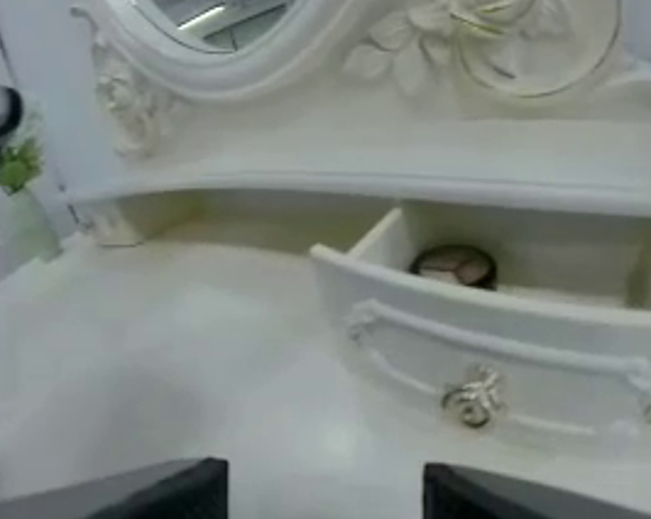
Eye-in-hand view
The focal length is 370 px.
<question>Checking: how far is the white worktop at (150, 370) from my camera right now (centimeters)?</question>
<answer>The camera is 24.9 cm from the white worktop at (150, 370).</answer>
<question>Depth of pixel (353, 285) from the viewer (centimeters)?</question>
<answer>15.8 cm.</answer>
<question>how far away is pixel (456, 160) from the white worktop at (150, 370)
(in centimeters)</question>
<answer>Best guess: 24.9 cm.</answer>
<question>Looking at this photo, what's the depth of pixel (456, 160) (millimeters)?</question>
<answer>That's 199 mm.</answer>
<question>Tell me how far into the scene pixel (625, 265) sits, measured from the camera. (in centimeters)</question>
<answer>Looks like 16.7 cm.</answer>
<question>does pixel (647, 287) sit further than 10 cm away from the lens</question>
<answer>yep</answer>
